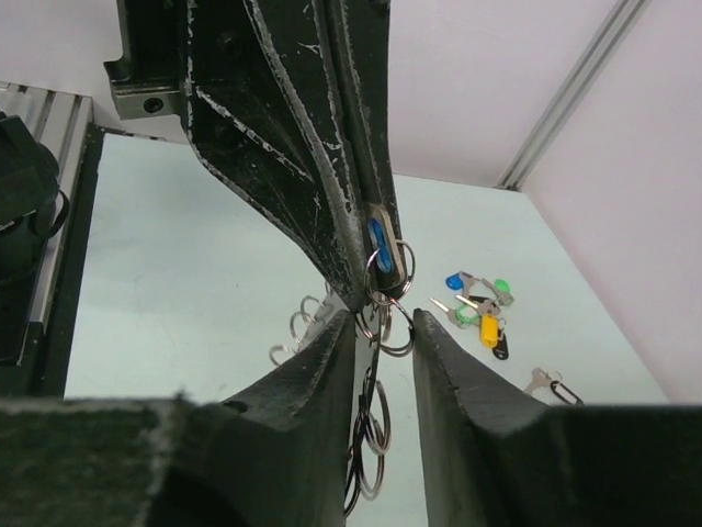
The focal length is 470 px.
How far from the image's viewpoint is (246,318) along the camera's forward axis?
0.491m

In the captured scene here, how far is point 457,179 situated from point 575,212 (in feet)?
0.750

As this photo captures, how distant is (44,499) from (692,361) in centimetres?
74.2

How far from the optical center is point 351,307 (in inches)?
5.41

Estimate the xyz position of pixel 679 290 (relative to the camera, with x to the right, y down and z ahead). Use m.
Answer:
(0.451, 0.037, 0.611)

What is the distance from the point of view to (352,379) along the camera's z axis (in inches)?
5.31

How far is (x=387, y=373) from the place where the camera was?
49.9 cm

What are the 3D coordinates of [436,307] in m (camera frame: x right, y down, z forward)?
(0.108, 0.056, 0.590)

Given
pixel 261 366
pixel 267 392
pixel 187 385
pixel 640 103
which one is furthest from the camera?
pixel 640 103

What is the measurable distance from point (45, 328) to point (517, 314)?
0.532 metres

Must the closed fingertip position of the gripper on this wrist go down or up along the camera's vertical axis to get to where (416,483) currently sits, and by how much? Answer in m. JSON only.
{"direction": "down", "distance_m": 0.183}

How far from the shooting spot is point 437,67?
28.45 inches

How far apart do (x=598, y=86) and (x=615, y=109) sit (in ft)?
0.198

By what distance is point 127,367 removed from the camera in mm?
421

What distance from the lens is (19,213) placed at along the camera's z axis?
37.1cm

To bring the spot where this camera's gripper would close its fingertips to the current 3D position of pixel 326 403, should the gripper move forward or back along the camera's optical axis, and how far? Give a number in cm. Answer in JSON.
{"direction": "back", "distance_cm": 6.6}

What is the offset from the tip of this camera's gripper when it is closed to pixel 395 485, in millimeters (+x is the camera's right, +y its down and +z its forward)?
(30, 181, 269)

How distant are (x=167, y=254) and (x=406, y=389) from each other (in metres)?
0.291

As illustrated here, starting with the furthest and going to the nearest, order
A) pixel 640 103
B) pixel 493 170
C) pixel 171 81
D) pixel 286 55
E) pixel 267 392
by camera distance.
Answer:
pixel 493 170 > pixel 640 103 > pixel 171 81 > pixel 286 55 > pixel 267 392

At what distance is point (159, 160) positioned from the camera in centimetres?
61.4

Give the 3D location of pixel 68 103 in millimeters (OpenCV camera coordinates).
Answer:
(-362, -205, 631)

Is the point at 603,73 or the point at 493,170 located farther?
the point at 493,170

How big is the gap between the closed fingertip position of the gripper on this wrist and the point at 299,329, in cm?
36.3

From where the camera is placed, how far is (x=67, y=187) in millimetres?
535

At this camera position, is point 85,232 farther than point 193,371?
Yes

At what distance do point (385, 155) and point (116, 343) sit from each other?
0.386m

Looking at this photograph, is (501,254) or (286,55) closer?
(286,55)
